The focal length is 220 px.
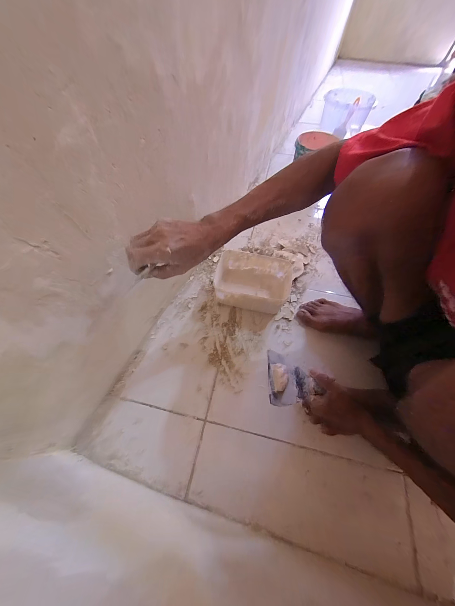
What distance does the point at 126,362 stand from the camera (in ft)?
1.726

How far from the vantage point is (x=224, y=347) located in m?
0.549

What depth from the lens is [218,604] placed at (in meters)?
0.183

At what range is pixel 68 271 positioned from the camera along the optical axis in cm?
28.8

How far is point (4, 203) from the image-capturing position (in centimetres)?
20.6

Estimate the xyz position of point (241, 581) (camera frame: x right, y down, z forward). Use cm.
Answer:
(1.4, 28.7, 22.5)

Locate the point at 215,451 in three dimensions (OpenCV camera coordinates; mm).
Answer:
(-24, 299, 440)

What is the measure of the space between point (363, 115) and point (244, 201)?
1123 millimetres

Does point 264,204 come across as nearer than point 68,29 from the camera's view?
No

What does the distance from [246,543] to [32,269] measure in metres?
0.465

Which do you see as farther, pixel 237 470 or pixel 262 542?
pixel 237 470

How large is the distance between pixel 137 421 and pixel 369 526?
0.475 metres

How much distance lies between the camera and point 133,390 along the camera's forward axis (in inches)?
19.26

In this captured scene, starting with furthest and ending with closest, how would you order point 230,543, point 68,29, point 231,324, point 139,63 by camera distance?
point 231,324, point 230,543, point 139,63, point 68,29

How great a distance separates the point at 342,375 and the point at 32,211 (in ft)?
1.993

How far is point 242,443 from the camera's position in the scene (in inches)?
17.67

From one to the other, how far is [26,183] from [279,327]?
0.529 metres

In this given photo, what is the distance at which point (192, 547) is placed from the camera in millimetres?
256

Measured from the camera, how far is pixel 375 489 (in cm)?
41.7

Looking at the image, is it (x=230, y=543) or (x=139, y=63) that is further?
(x=230, y=543)

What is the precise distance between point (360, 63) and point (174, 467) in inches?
118.79

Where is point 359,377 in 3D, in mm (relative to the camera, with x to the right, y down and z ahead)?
(302, 170, 497)

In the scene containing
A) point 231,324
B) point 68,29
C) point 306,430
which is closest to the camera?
point 68,29
